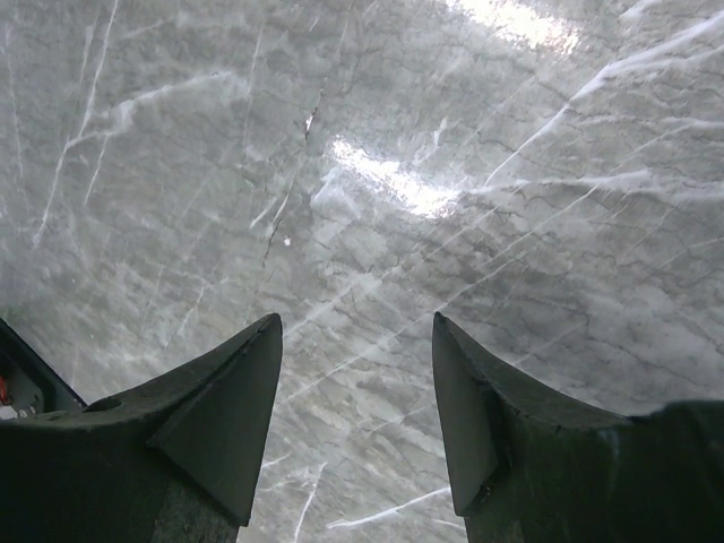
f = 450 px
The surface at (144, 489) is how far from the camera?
6.2 cm.
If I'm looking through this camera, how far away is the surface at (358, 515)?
24.6 cm.
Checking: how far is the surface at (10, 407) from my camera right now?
43.4 cm.
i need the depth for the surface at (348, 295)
20.3 cm.
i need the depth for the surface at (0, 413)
45.0 cm.
